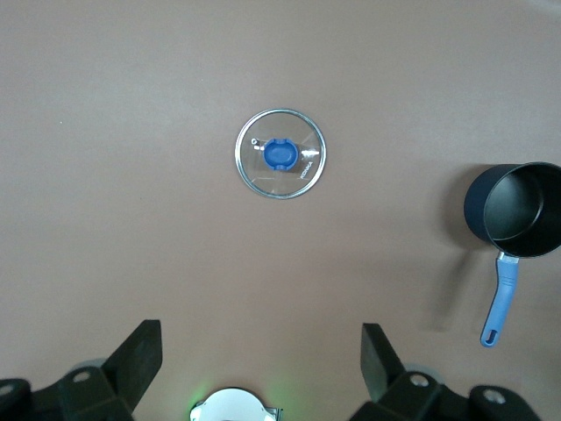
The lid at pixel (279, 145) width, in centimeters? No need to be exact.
17 centimeters

